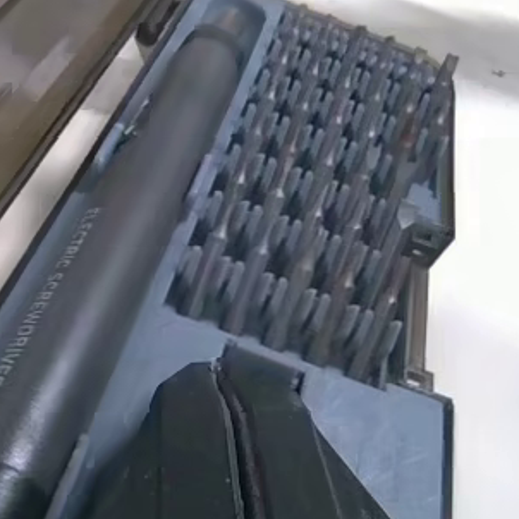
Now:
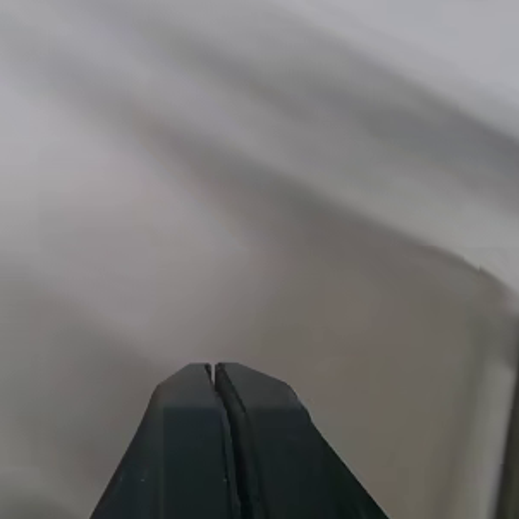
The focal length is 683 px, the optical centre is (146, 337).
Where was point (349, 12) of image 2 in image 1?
out of view
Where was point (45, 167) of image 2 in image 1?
out of view
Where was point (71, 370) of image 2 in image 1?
out of view
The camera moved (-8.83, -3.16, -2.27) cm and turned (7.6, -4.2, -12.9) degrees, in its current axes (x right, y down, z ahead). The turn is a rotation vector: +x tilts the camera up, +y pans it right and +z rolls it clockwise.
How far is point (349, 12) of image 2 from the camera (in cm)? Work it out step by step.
In image 1: out of view, so can't triangulate
Depth: about 33.2 cm
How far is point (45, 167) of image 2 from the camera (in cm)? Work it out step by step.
In image 1: out of view, so can't triangulate
Depth: about 16.9 cm
